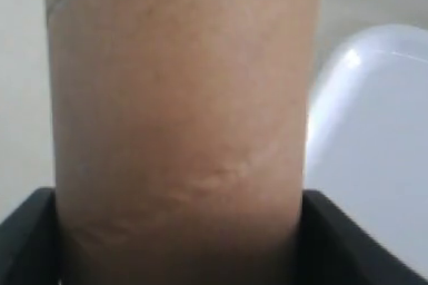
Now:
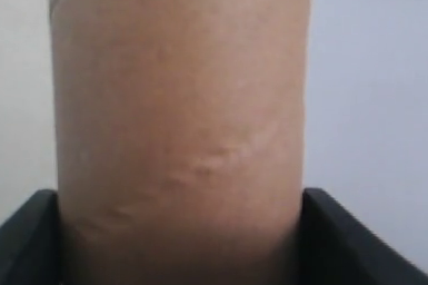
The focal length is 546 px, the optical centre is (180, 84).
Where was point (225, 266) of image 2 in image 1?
moved
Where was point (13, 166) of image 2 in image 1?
hidden
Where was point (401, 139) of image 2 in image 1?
out of view
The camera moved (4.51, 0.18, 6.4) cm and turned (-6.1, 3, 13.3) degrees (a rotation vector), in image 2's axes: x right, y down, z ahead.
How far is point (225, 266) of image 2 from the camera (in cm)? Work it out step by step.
Match in image 1: it moved, so can't triangulate
Depth ≈ 8.7 cm
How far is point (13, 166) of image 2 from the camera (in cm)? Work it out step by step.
Match in image 1: hidden, so can't triangulate
Depth ≈ 27.0 cm
